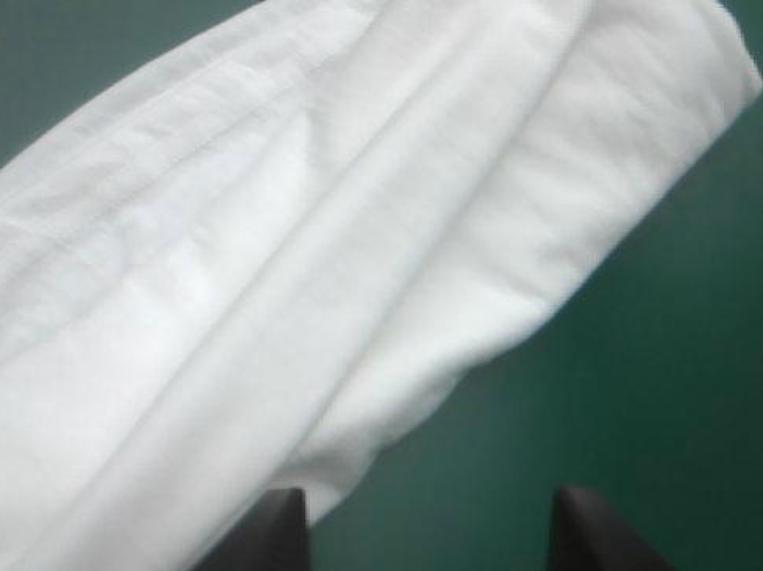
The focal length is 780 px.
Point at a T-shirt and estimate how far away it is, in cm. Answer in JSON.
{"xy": [247, 254], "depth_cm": 24.9}
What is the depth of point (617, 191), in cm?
29.8
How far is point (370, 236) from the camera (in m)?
0.25
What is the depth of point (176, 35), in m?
0.26
